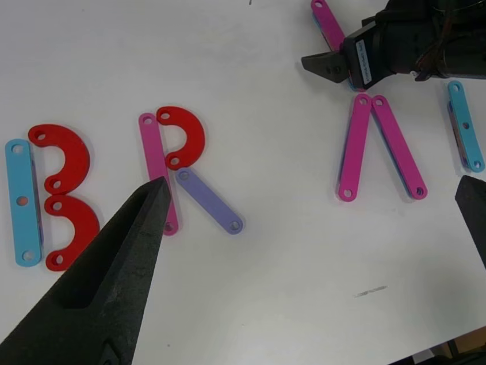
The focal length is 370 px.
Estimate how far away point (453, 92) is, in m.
0.46
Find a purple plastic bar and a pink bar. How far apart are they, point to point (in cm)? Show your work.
Purple plastic bar: pixel (147, 120), depth ≈ 38.5 cm
Pink bar: pixel (408, 170), depth ≈ 42.1 cm
Difference across the image ≈ 28.8 cm
Depth difference = 42.1 - 38.5 = 3.6 cm
Total distance = √(difference across the image² + depth difference²) = √(28.8² + 3.6²) = 29.0 cm
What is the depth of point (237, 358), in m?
0.35
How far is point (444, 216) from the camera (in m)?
0.43
